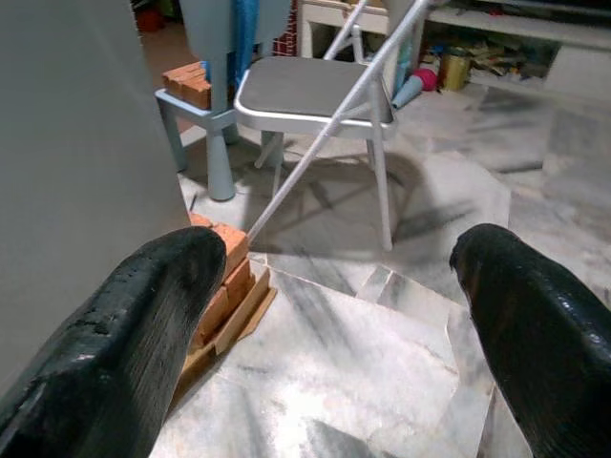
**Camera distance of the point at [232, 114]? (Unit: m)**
approx. 1.117 m

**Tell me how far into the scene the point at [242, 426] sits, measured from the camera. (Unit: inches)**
approx. 29.9 in

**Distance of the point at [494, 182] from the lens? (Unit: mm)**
approx. 1313 mm

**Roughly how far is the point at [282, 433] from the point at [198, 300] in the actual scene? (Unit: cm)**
approx. 77.0 cm

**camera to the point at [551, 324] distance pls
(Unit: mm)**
approx. 66 mm

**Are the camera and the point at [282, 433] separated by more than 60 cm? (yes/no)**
yes

